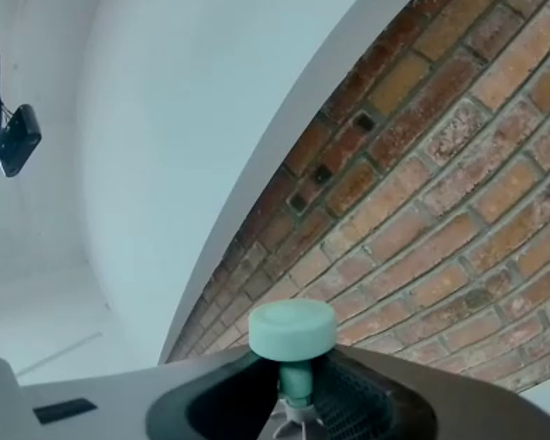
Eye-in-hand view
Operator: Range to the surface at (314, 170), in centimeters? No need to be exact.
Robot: 39 cm
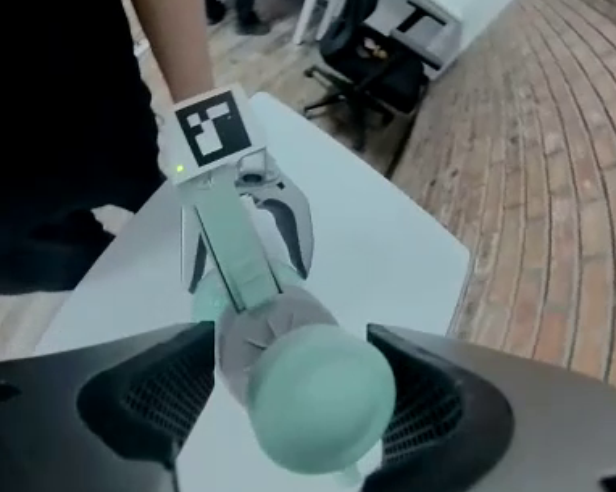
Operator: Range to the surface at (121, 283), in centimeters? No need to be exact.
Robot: 30 cm
